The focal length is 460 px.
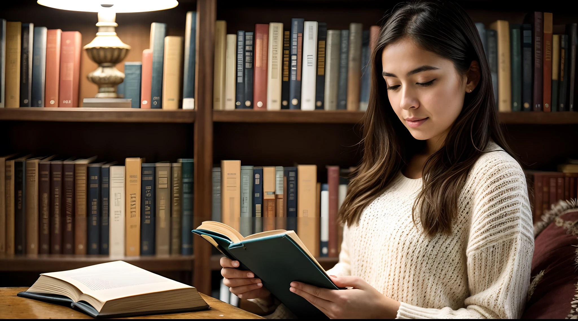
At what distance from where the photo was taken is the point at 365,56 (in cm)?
151

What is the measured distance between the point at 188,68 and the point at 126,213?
51cm

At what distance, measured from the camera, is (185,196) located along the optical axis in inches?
59.4

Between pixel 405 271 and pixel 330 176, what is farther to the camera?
pixel 330 176

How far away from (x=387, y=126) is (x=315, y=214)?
51 cm

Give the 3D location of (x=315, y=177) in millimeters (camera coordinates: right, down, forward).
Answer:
(89, 55, 1542)

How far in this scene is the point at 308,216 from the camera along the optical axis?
1.55 metres

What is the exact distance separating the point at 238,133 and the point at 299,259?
0.98 meters

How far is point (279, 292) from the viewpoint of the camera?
38.9 inches

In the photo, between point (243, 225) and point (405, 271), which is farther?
point (243, 225)

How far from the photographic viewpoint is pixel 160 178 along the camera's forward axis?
151 centimetres

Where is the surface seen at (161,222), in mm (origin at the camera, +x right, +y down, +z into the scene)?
(-421, 205, 1523)

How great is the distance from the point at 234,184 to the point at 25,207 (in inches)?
26.5

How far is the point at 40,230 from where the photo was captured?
149 centimetres

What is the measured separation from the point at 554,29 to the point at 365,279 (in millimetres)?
1084

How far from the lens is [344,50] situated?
59.2 inches

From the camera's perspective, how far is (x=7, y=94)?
1.45 metres

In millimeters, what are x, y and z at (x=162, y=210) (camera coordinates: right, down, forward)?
(-414, 163, 1513)

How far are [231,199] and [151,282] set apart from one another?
26.0 inches

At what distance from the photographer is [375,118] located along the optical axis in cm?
116
